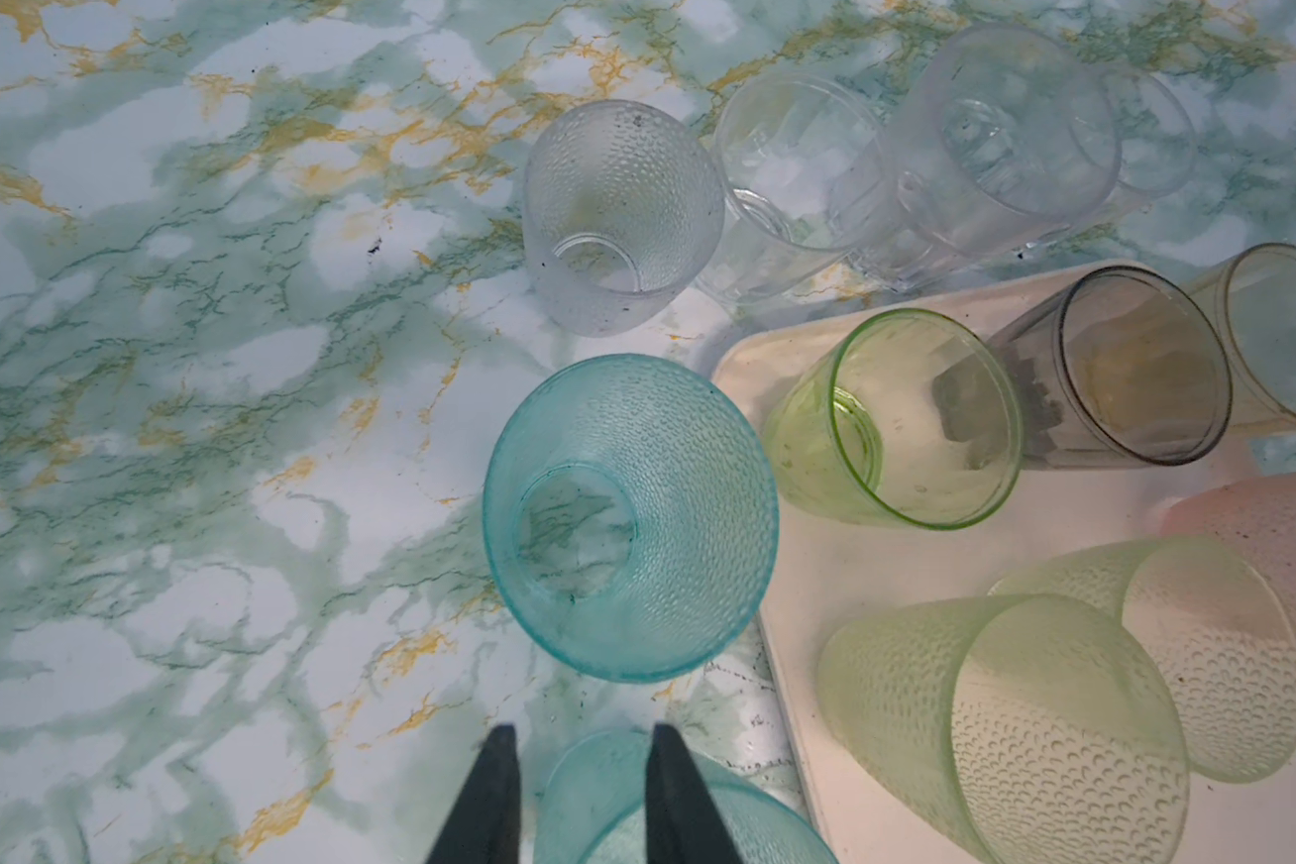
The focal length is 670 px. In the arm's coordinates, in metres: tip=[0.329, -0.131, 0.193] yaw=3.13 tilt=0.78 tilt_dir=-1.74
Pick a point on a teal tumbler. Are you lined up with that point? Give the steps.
Teal tumbler: at (627, 481)
Where the gripper would land if lowered straight down: (500, 659)
Offset right in the picture ≈ 0.049 m
Offset up in the picture ≈ 0.065 m
Picture right, in the arm's axes = (cos(yaw), sin(yaw)) = (cos(3.13), sin(3.13)) = (-1.000, 0.012)
Picture up, in the arm's axes = (-sin(yaw), cos(yaw)) = (-0.012, -1.000)
Move = offset right × picture right + offset up × picture up = 0.049 × (-1.000, 0.012) + 0.065 × (-0.012, -1.000) = (-0.050, -0.064) m
Goal = tip + move = (0.329, -0.131) + (-0.050, -0.064) = (0.279, -0.195) m
Distance to move = √((-0.050)² + (-0.064)²) = 0.081 m
Lined up (within 0.02 m)? 0.081 ≥ 0.02, so no
